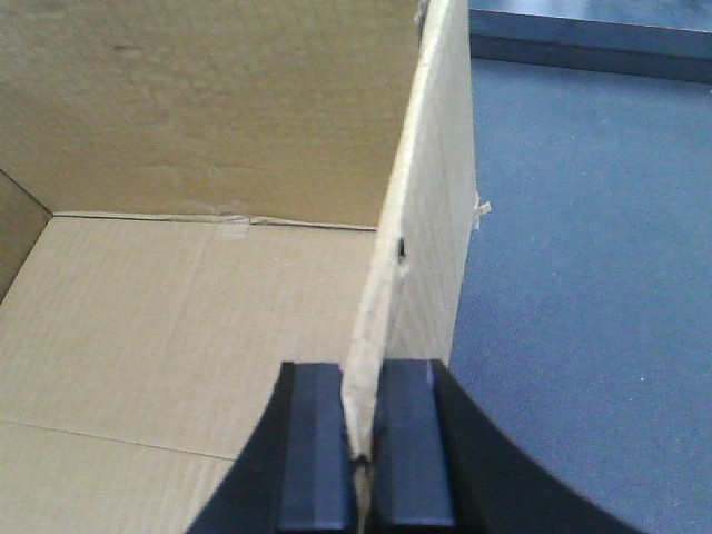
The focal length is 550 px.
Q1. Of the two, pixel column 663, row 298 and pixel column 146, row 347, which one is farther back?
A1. pixel column 663, row 298

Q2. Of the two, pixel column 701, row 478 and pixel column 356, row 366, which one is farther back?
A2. pixel column 701, row 478

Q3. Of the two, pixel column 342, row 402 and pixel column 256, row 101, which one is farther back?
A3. pixel column 256, row 101

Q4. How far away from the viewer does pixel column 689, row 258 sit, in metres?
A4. about 0.569 m

